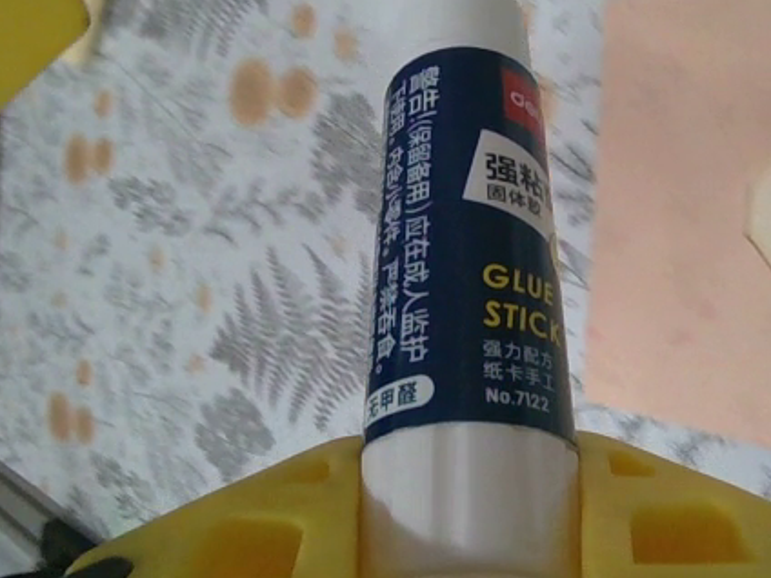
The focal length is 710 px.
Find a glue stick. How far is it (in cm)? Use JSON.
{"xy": [470, 457], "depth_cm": 7.4}
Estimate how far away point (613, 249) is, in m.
0.279
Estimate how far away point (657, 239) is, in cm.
26.8
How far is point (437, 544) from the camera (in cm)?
7.0
